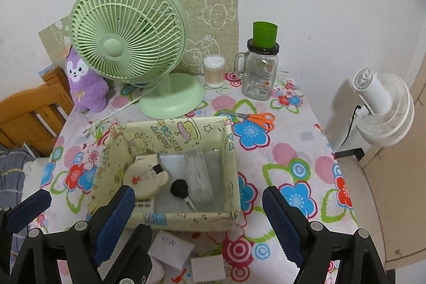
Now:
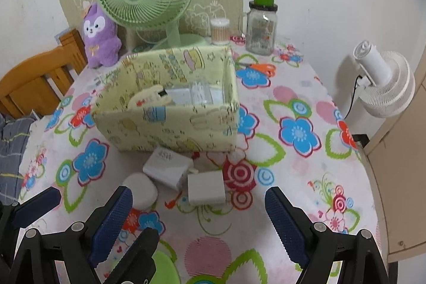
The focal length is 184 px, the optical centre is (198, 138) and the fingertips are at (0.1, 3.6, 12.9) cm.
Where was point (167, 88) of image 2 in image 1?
[161, 154]
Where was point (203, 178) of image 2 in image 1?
[205, 263]
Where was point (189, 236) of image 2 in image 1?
out of view
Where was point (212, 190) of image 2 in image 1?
[213, 274]
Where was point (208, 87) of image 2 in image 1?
[205, 161]
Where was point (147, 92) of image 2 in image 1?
[142, 165]
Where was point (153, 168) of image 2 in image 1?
[158, 252]
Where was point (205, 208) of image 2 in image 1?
[208, 282]
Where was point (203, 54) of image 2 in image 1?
[199, 126]
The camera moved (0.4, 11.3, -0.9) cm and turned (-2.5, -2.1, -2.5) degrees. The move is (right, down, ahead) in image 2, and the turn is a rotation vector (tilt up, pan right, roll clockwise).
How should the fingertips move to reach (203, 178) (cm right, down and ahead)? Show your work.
Match in image 1: (205, 263)
Lens distortion: too large to triangulate
Estimated depth ~ 22.7 cm
Right of the camera = (x - centre x) * depth / focal length = (203 - 198) * 22.7 / 184 = 0.6 cm
Down from the camera = (y - centre y) * depth / focal length = (178 - 138) * 22.7 / 184 = 4.9 cm
Offset = (right, down, depth) - fingertips = (0.6, 4.9, 22.7) - (0.1, 3.6, 12.9) = (0.5, 1.3, 9.8) cm
Would the fingertips close on that exact spot? no
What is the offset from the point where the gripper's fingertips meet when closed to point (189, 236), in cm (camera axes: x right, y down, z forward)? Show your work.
Match in image 1: out of view, so can't triangulate
Estimated depth ~ 20.7 cm
Right of the camera ~ -1.1 cm
Down from the camera ~ 12.3 cm
Offset = (right, down, depth) - fingertips = (-1.1, 12.3, 20.7) - (0.1, 3.6, 12.9) = (-1.2, 8.7, 7.8) cm
Would the fingertips close on that exact spot? no
